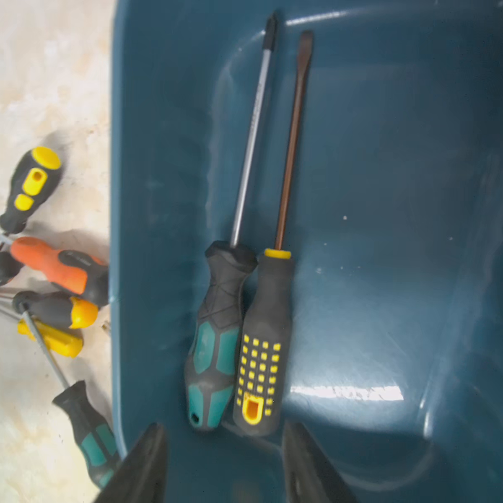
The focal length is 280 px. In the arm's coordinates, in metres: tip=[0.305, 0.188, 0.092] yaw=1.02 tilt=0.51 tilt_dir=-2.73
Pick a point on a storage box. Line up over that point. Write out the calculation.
Storage box: pixel (396, 262)
Going straight down, the gripper lands at: (271, 356)
Error right in the image ≈ 0.052 m
Error up in the image ≈ 0.045 m
Image right, in the arm's axes = (cos(yaw), sin(yaw)) = (cos(1.02), sin(1.02)) = (0.523, 0.852)
Image up, in the arm's axes = (-sin(yaw), cos(yaw)) = (-0.852, 0.523)
Move = error right · image right + error up · image up = 0.052 · (0.523, 0.852) + 0.045 · (-0.852, 0.523) = (-0.011, 0.068) m
New position = tip + move = (0.305, 0.188) + (-0.011, 0.068) = (0.294, 0.256) m
Distance to move = √((-0.011)² + 0.068²) = 0.069 m
Lined up before moving (within 0.02 m)? 0.069 ≥ 0.02, so no
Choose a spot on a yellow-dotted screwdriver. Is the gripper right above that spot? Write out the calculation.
Yellow-dotted screwdriver: pixel (260, 348)
Going straight down, the gripper lands at: (271, 356)
Error right in the image ≈ -0.006 m
Error up in the image ≈ 0.004 m
Image right, in the arm's axes = (cos(yaw), sin(yaw)) = (cos(1.02), sin(1.02)) = (0.523, 0.852)
Image up, in the arm's axes = (-sin(yaw), cos(yaw)) = (-0.852, 0.523)
Move = error right · image right + error up · image up = -0.006 · (0.523, 0.852) + 0.004 · (-0.852, 0.523) = (-0.007, -0.003) m
New position = tip + move = (0.305, 0.188) + (-0.007, -0.003) = (0.298, 0.185) m
Distance to move = √((-0.007)² + (-0.003)²) = 0.008 m
Lined up (within 0.02 m)? 0.008 < 0.02, so yes
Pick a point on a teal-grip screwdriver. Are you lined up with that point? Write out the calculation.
Teal-grip screwdriver: pixel (215, 348)
Going straight down, the gripper lands at: (271, 356)
Error right in the image ≈ -0.029 m
Error up in the image ≈ 0.000 m
Image right, in the arm's axes = (cos(yaw), sin(yaw)) = (cos(1.02), sin(1.02)) = (0.523, 0.852)
Image up, in the arm's axes = (-sin(yaw), cos(yaw)) = (-0.852, 0.523)
Move = error right · image right + error up · image up = -0.029 · (0.523, 0.852) + 0.000 · (-0.852, 0.523) = (-0.015, -0.025) m
New position = tip + move = (0.305, 0.188) + (-0.015, -0.025) = (0.290, 0.163) m
Distance to move = √((-0.015)² + (-0.025)²) = 0.029 m
Lined up (within 0.02 m)? 0.029 ≥ 0.02, so no
